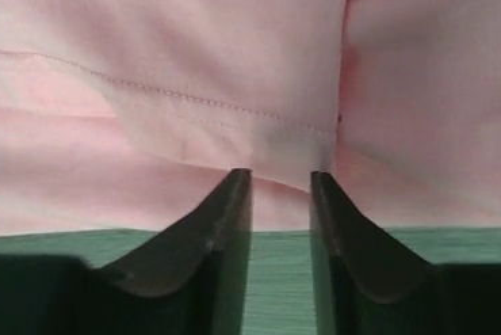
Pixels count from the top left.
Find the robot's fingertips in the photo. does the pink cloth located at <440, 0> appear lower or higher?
Higher.

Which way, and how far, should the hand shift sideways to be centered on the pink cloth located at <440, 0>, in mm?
41 mm right.

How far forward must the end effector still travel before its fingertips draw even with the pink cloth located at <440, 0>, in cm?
2.7 cm.

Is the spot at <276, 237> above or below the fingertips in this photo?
Below.

